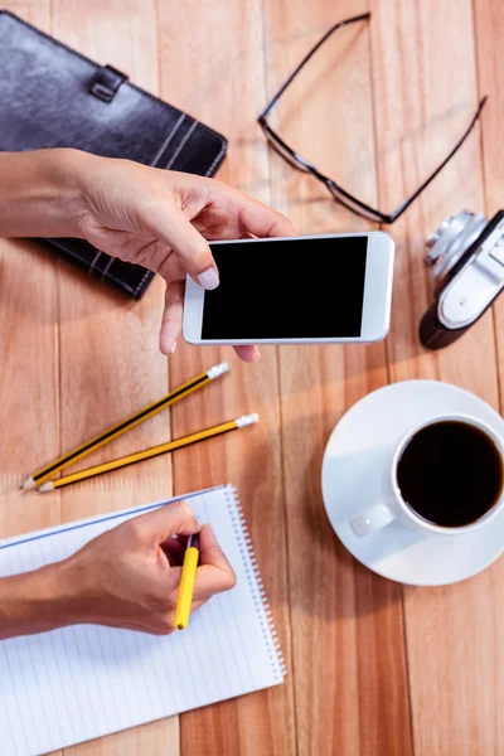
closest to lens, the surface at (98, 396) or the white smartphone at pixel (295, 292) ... The white smartphone at pixel (295, 292).
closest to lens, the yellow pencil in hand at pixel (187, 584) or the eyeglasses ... The yellow pencil in hand.
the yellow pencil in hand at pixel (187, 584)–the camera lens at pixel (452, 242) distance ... 31.7 cm.
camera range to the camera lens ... 86.8 cm.
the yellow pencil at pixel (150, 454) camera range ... 89.9 cm.
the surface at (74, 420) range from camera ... 90.9 cm.
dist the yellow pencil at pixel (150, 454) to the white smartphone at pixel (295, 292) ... 19.2 cm.
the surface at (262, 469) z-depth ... 90.6 cm.
